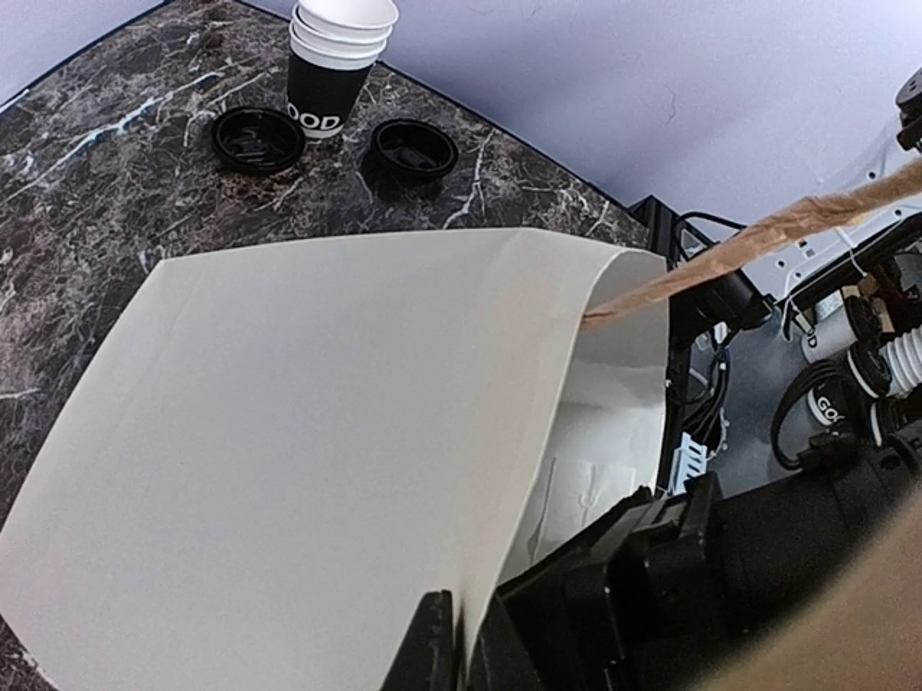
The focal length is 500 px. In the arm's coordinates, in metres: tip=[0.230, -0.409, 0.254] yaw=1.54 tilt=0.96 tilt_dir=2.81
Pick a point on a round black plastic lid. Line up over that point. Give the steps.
Round black plastic lid: pixel (254, 140)
Going straight down, the gripper lands at: (460, 609)
Gap right in the image: about -0.108 m
Gap up in the image: about 0.373 m
Image right, in the arm's axes = (cos(yaw), sin(yaw)) = (cos(1.54), sin(1.54)) = (0.031, 1.000)
Image up, in the arm's axes = (-sin(yaw), cos(yaw)) = (-1.000, 0.031)
Move = gap right * image right + gap up * image up = -0.108 * (0.031, 1.000) + 0.373 * (-1.000, 0.031) = (-0.376, -0.096) m
New position = tip + move = (0.230, -0.409) + (-0.376, -0.096) = (-0.146, -0.505) m
Distance to move = sqrt((-0.376)^2 + (-0.096)^2) = 0.388 m
Already lined up (within 0.02 m)? 0.388 >= 0.02, so no
